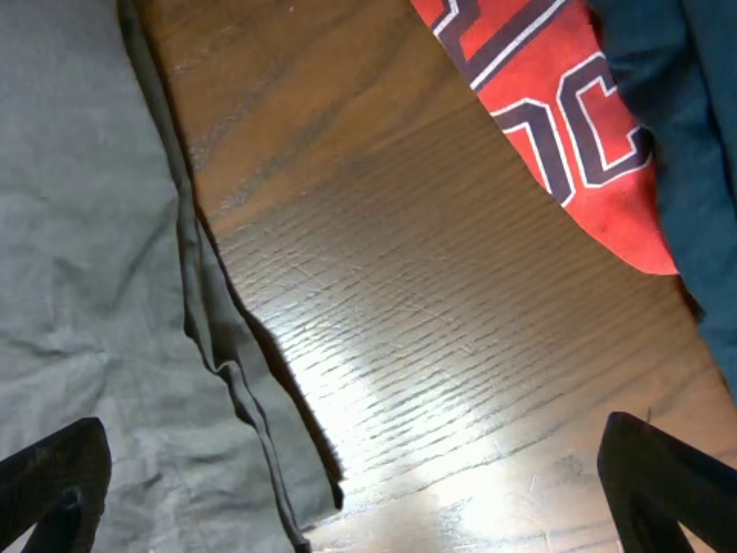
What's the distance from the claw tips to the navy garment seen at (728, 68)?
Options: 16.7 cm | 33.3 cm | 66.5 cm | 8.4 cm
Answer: 16.7 cm
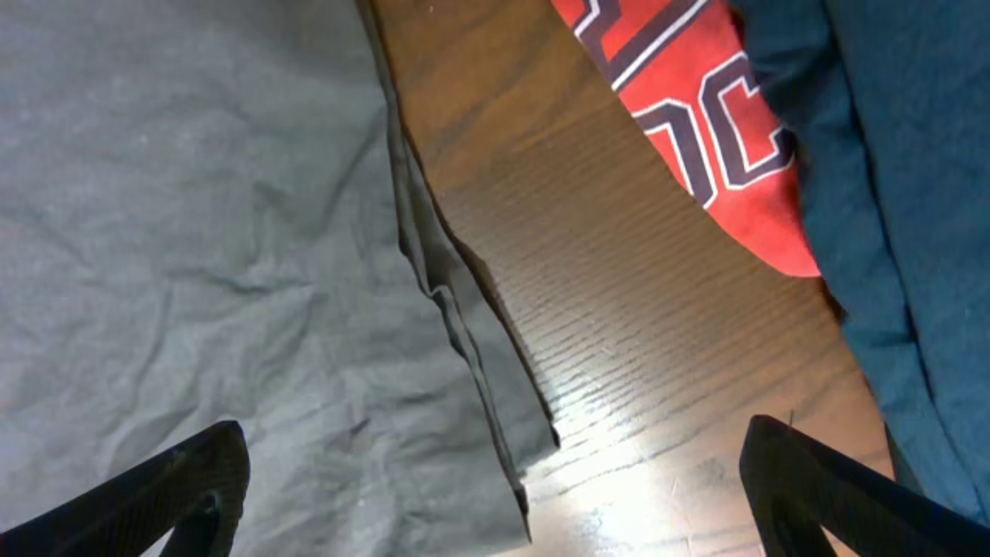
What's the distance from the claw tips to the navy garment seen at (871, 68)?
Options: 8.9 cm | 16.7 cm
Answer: 16.7 cm
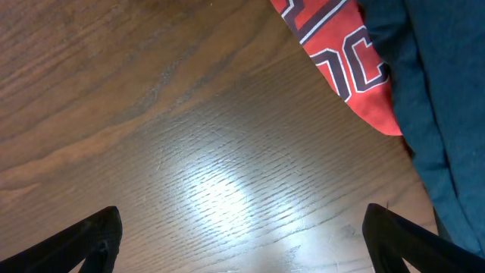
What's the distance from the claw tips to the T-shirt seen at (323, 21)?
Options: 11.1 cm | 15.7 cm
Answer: 15.7 cm
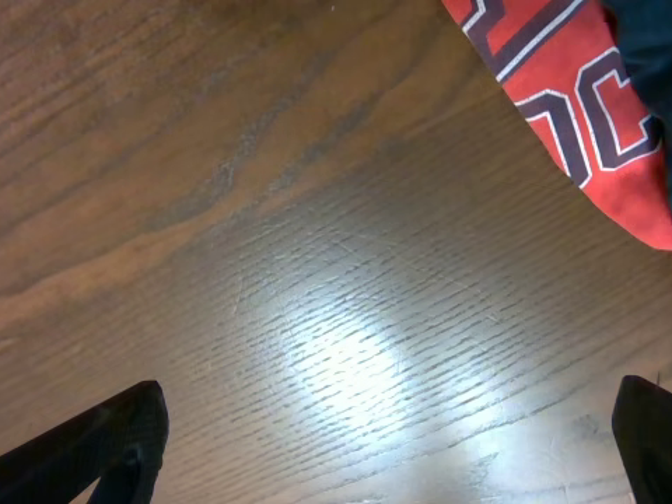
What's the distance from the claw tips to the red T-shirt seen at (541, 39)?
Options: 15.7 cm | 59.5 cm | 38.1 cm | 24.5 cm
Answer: 15.7 cm
